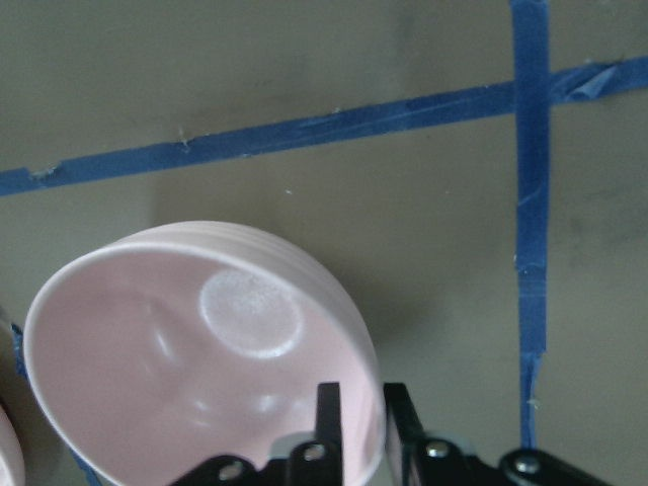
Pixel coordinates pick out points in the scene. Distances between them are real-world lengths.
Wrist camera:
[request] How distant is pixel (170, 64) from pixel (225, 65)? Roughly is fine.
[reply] roughly 2 cm
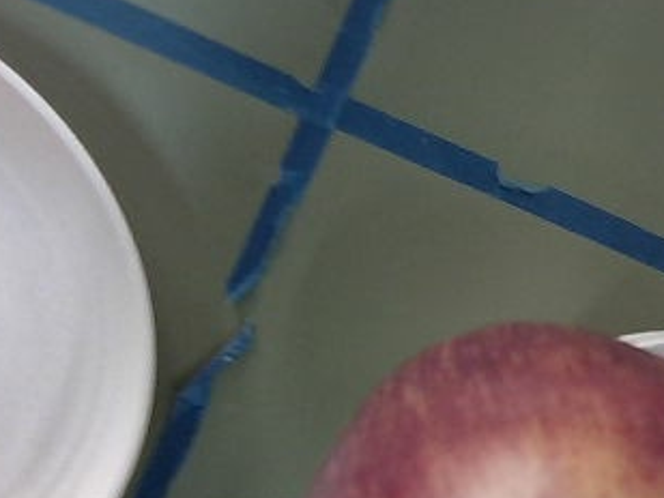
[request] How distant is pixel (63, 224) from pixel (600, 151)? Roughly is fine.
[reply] roughly 16 cm
